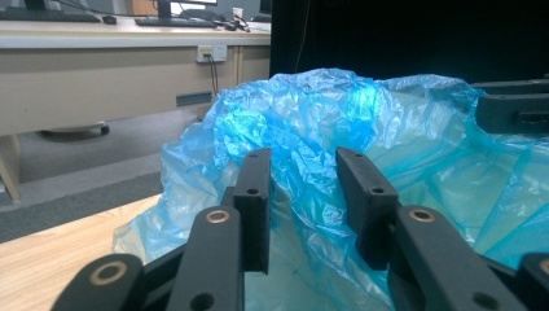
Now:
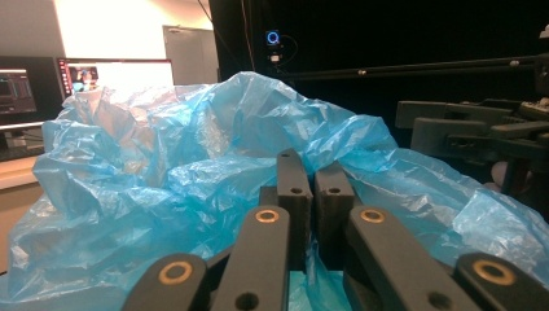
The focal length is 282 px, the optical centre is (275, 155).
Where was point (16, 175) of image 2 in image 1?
[58, 37]
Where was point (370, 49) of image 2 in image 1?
out of view
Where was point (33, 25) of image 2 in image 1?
out of view
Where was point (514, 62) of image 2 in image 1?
out of view
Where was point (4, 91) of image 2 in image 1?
out of view
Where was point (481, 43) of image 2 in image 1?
out of view
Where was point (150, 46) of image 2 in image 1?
out of view
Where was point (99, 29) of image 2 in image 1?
out of view
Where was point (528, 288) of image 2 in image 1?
on the gripper
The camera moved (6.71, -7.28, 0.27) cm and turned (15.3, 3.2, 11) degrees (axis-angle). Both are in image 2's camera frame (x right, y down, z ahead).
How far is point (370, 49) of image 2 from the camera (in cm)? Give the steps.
In image 1: out of view, so can't triangulate
Estimated depth ≈ 115.6 cm
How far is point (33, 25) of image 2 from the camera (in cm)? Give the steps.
In image 1: out of view, so can't triangulate
Estimated depth ≈ 164.4 cm
